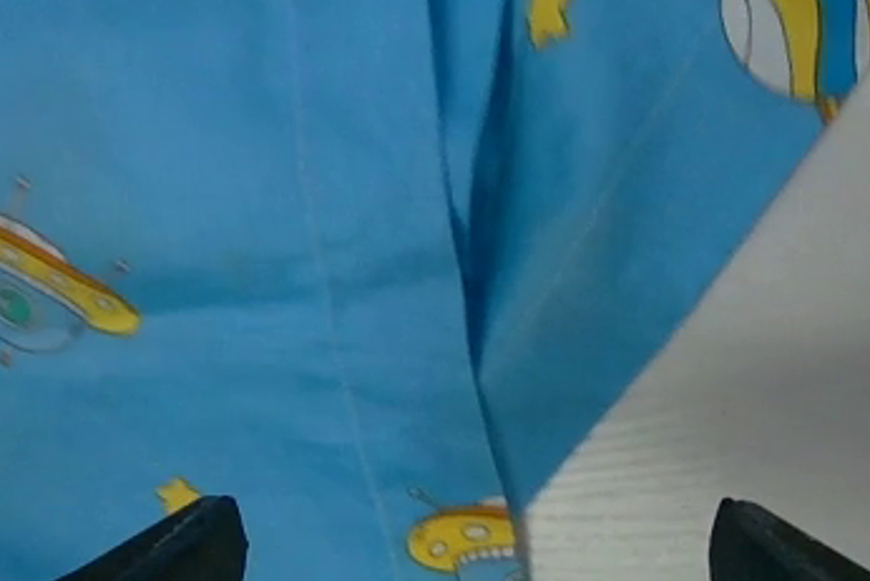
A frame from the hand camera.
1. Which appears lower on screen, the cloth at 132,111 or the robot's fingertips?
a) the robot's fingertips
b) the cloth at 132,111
a) the robot's fingertips
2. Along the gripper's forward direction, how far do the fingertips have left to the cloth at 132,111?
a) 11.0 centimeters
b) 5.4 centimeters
a) 11.0 centimeters
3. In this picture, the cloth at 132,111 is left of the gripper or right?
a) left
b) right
a) left
